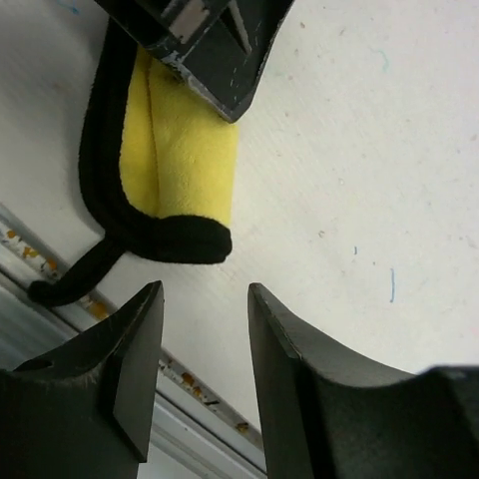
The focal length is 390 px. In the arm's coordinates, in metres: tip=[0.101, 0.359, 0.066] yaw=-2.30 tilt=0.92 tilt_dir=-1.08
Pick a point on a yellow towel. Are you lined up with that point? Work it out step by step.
Yellow towel: at (157, 155)
Going straight down, the gripper lands at: (159, 276)
Offset right in the image ≈ -0.007 m
Offset up in the image ≈ 0.058 m
Image right, in the arm's axes = (cos(yaw), sin(yaw)) = (cos(-2.30), sin(-2.30)) = (-0.666, -0.746)
Image up, in the arm's axes = (-sin(yaw), cos(yaw)) = (0.746, -0.666)
Move = offset right × image right + offset up × image up = -0.007 × (-0.666, -0.746) + 0.058 × (0.746, -0.666) = (0.048, -0.033) m
Target = tip + move = (0.101, 0.359) + (0.048, -0.033) = (0.149, 0.326) m
Length of the move = √(0.048² + (-0.033)²) = 0.058 m
Lined up (within 0.02 m)? 0.058 ≥ 0.02, so no
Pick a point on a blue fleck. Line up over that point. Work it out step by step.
Blue fleck: at (392, 268)
Going straight down, the gripper lands at: (159, 276)
Offset right in the image ≈ 0.168 m
Offset up in the image ≈ -0.002 m
Image right, in the arm's axes = (cos(yaw), sin(yaw)) = (cos(-2.30), sin(-2.30)) = (-0.666, -0.746)
Image up, in the arm's axes = (-sin(yaw), cos(yaw)) = (0.746, -0.666)
Move = offset right × image right + offset up × image up = 0.168 × (-0.666, -0.746) + (-0.002) × (0.746, -0.666) = (-0.113, -0.124) m
Target = tip + move = (0.101, 0.359) + (-0.113, -0.124) = (-0.012, 0.235) m
Length of the move = √((-0.113)² + (-0.124)²) = 0.168 m
Already lined up (within 0.02 m)? 0.168 ≥ 0.02, so no
